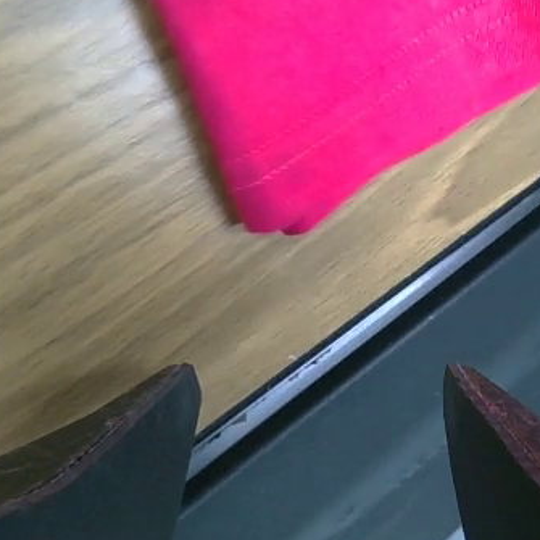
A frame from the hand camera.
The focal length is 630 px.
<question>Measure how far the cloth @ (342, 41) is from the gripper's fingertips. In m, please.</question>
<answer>About 0.078 m straight-line.</answer>
